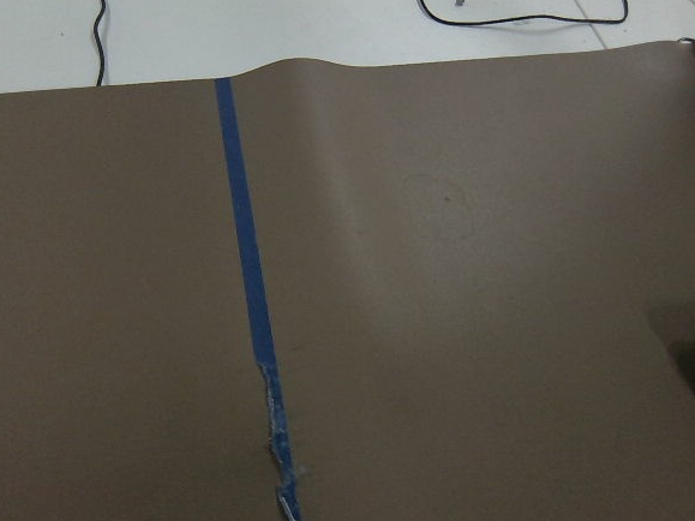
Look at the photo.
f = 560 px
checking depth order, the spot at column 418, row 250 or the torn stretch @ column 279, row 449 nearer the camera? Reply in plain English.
Comparing the spot at column 418, row 250 with the torn stretch @ column 279, row 449, the nearer to the camera is the torn stretch @ column 279, row 449.
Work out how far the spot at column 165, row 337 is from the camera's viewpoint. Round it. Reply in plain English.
The spot at column 165, row 337 sits 0.28 m from the camera.
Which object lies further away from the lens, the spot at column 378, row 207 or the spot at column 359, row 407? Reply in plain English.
Of the two, the spot at column 378, row 207 and the spot at column 359, row 407, the farther is the spot at column 378, row 207.
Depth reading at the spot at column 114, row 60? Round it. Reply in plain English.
The distance from the camera to the spot at column 114, row 60 is 0.51 m.
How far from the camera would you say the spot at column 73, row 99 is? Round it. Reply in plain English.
The camera is separated from the spot at column 73, row 99 by 0.35 m.
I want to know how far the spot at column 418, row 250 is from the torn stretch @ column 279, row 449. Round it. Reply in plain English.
The vector from the spot at column 418, row 250 to the torn stretch @ column 279, row 449 has a length of 0.13 m.
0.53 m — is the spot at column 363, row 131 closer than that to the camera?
yes
